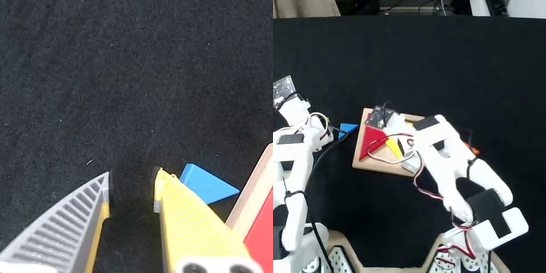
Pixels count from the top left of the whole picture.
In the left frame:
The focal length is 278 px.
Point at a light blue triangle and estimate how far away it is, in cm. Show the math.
Position in the image: (206, 185)
Endpoints: (182, 172), (225, 198)
Apparent span = sqrt((225 - 182)^2 + (198 - 172)^2) = 50 px
Real span ≈ 2.9 cm
Distance from the camera = focal length * real span / apparent span = 278 * 2.9 / 50 = 16.1 cm
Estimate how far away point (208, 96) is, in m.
0.167
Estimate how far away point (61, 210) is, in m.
0.103
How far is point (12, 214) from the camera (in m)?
0.144
